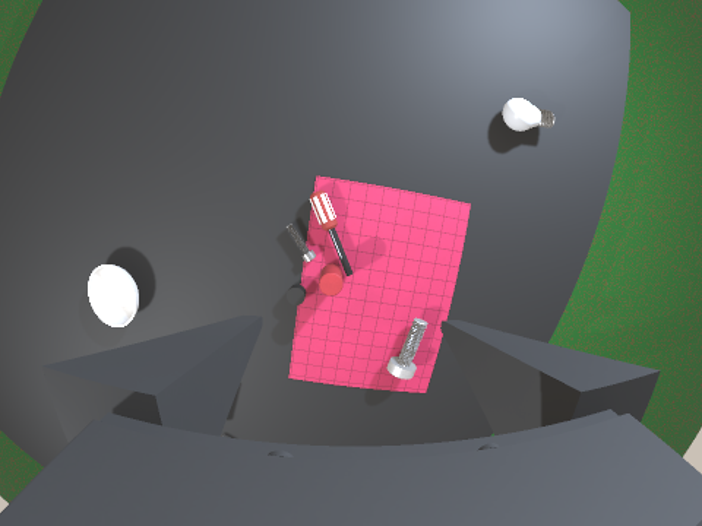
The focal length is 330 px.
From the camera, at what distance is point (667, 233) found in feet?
4.196

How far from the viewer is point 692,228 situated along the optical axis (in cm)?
129.1

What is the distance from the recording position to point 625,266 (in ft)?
4.231

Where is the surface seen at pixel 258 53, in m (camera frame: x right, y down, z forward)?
(-0.118, -0.278, 0.356)

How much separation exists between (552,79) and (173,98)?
0.555m

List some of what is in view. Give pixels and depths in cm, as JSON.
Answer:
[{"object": "bolt", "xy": [302, 244], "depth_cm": 39.4}, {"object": "screwdriver", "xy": [328, 222], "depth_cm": 38.2}, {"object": "bowl", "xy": [113, 295], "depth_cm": 39.9}, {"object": "bulb", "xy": [525, 116], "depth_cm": 34.8}, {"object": "cap", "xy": [296, 294], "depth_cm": 39.8}, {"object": "cylinder", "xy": [331, 279], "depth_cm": 35.8}]

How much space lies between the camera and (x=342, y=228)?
0.404 metres

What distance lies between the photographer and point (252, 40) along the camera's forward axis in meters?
0.352

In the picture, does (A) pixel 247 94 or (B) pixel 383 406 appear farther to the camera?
(B) pixel 383 406

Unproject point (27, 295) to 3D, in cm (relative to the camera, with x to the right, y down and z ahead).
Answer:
(-60.3, 6.3, 39.2)

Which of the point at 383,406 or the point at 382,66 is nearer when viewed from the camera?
the point at 382,66

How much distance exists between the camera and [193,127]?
370mm

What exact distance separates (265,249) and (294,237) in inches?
1.75

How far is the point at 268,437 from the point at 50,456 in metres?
0.658

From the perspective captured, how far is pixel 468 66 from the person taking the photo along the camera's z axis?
374 mm

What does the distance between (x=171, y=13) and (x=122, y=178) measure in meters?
0.264

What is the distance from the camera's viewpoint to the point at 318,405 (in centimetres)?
45.0
